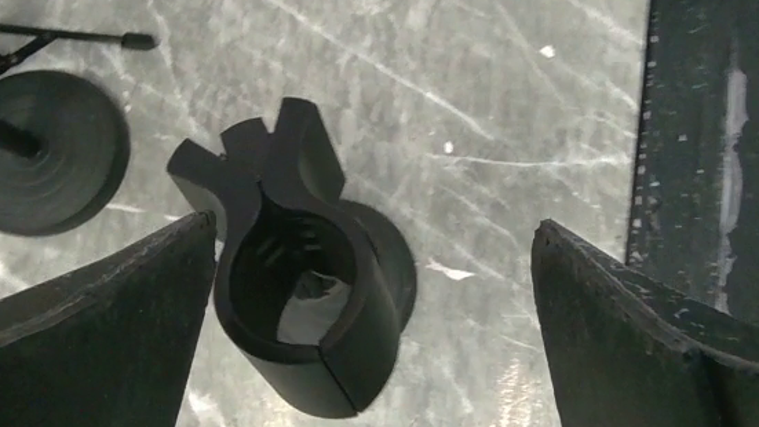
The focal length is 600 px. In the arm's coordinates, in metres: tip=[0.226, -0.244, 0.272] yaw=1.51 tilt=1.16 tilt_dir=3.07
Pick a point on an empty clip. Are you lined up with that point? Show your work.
Empty clip: at (291, 280)
Where the gripper would land if lowered vertically: (373, 236)
Gap right in the picture ≈ -0.025 m
Gap up in the picture ≈ -0.010 m
Picture right, in the arm's axes = (cos(yaw), sin(yaw)) = (cos(1.51), sin(1.51)) = (0.061, 0.998)
Picture up, in the arm's axes = (-sin(yaw), cos(yaw)) = (-0.998, 0.061)
Move = gap right · picture right + gap up · picture up = -0.025 · (0.061, 0.998) + (-0.010) · (-0.998, 0.061) = (0.008, -0.026) m
New position = tip + move = (0.226, -0.244) + (0.008, -0.026) = (0.234, -0.270) m
Distance to move = √(0.008² + (-0.026)²) = 0.027 m
Lined up (within 0.02 m)? 0.027 ≥ 0.02, so no
